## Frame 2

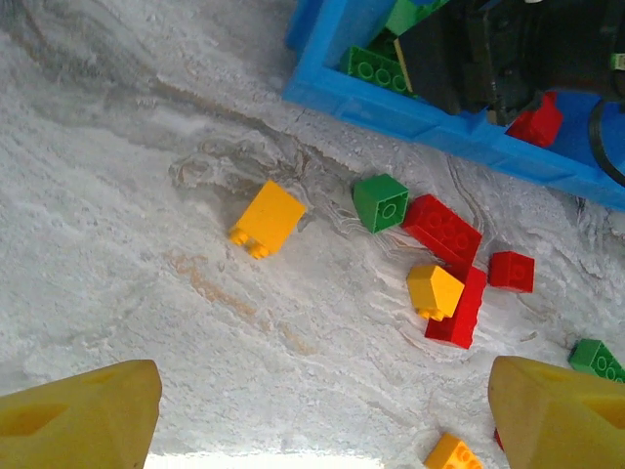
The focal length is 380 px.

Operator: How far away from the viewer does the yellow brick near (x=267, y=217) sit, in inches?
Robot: Around 9.7 inches.
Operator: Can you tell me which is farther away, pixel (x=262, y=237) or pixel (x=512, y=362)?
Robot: Probably pixel (x=262, y=237).
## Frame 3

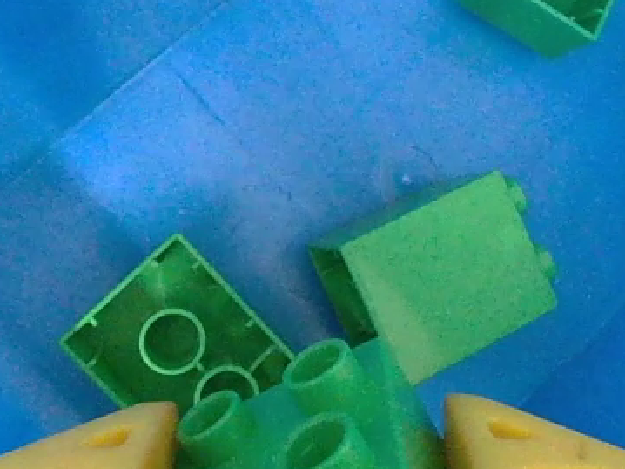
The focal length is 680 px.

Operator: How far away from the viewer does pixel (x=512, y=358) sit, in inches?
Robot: Approximately 6.9 inches.
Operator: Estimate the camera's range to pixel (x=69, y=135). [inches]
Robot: Somewhere near 6.0 inches.
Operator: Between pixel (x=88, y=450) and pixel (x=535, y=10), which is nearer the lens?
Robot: Pixel (x=88, y=450) is the nearer one.
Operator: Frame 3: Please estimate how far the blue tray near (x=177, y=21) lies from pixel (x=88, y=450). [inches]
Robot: About 3.8 inches apart.
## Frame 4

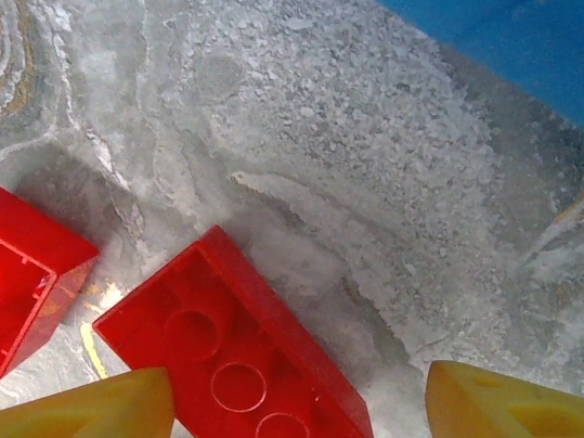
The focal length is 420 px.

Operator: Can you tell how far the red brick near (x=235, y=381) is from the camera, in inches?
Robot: The red brick near (x=235, y=381) sits about 3.8 inches away.
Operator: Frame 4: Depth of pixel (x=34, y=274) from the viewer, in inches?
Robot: 4.0 inches or so.
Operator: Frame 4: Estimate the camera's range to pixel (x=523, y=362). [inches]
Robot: Pixel (x=523, y=362) sits about 4.5 inches away.
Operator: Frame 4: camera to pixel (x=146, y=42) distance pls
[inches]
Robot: I'd say 4.1 inches.
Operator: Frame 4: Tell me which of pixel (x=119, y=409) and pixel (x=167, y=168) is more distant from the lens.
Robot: My answer is pixel (x=167, y=168).
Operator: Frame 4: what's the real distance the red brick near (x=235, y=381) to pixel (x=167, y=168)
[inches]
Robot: About 2.2 inches, straight-line.
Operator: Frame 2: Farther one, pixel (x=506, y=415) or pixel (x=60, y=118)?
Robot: The more distant is pixel (x=60, y=118).
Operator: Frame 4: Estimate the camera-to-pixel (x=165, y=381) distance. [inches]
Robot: 3.6 inches from the camera.
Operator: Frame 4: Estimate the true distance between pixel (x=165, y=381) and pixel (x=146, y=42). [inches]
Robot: I'd say 3.1 inches.
